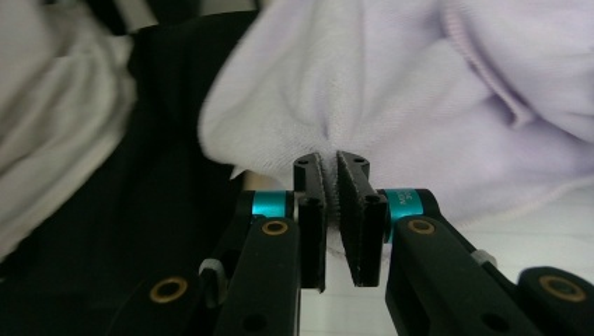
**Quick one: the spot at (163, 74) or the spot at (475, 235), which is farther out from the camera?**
the spot at (163, 74)

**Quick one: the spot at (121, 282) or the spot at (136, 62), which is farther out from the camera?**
the spot at (136, 62)

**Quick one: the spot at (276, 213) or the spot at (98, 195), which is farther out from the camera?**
the spot at (98, 195)

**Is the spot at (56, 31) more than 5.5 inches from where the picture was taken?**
yep

